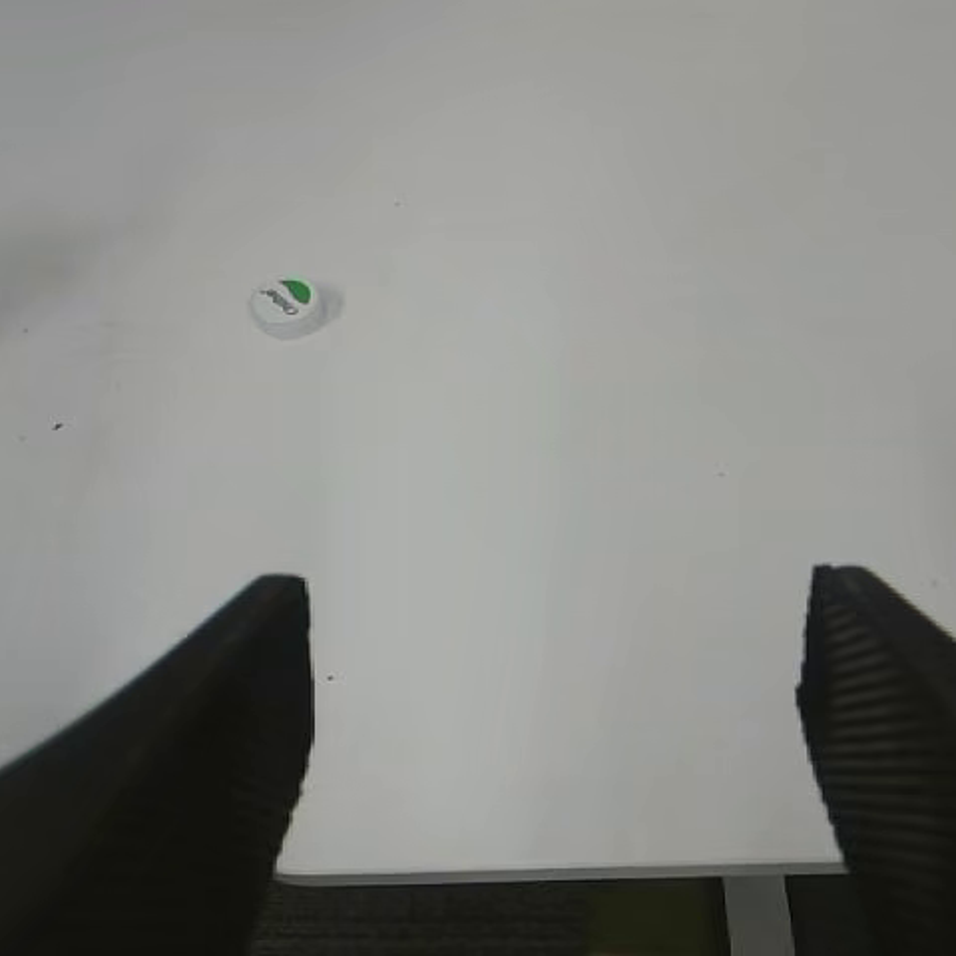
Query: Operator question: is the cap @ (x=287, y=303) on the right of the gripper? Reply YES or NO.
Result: NO
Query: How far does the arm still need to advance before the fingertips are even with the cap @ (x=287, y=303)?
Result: 34.2 centimetres
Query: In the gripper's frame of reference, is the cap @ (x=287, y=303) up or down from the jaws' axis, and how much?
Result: down by 5.6 centimetres
